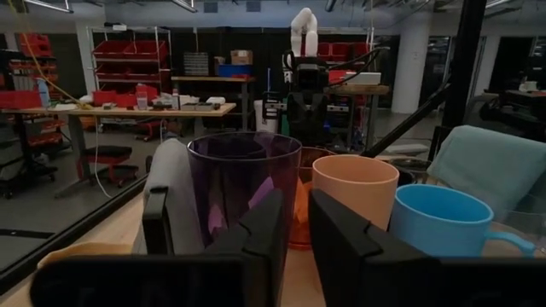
The distance from the camera to the purple tumbler at [243, 162] is 7.0 in.
Relative to the jaws, the side-to-side position of the purple tumbler at [243, 162] is 1.2 in left.
